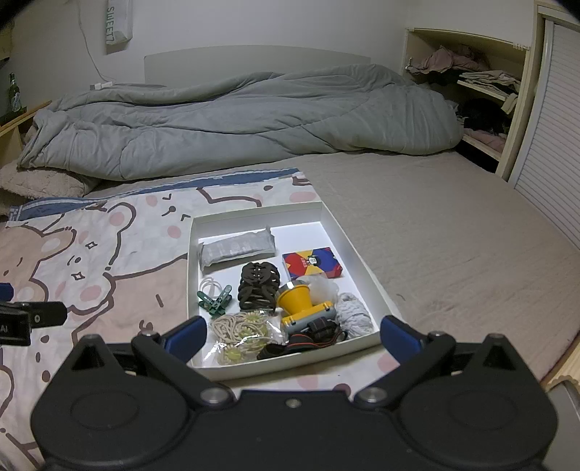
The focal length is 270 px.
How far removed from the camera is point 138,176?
28.75 inches

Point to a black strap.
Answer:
(308, 339)

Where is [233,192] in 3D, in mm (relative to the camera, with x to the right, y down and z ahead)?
(-154, -143, 650)

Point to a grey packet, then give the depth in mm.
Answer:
(237, 248), 474 mm

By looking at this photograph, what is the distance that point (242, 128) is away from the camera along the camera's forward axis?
2.629ft

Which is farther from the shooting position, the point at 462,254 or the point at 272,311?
the point at 462,254

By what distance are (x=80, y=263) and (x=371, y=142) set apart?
3.245 feet

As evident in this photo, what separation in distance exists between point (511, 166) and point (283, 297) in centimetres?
111.6

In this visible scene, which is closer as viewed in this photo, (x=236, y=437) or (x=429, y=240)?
(x=236, y=437)

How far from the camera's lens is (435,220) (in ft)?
2.087

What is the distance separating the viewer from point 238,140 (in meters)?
0.800

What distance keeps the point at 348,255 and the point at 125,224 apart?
504 millimetres

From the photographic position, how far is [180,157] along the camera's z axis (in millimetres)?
747

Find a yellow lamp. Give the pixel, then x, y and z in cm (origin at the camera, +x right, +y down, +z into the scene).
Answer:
[303, 303], at (1.0, 7.2, 35.8)

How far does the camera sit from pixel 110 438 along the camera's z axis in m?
0.033

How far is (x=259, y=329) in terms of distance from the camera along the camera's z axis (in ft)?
1.124

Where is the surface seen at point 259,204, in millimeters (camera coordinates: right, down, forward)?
(-87, -109, 634)

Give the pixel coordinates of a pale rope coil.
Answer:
(353, 313)

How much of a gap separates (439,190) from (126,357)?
35.80 inches

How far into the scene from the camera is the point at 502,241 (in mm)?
577

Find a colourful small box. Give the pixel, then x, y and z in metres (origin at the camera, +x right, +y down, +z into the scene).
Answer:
(312,266), at (0.028, 0.029, 0.454)

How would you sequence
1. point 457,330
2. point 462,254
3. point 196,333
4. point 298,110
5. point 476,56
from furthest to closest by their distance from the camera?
point 476,56
point 298,110
point 462,254
point 457,330
point 196,333

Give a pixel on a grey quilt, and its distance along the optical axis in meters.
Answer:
(236, 123), 0.799 meters
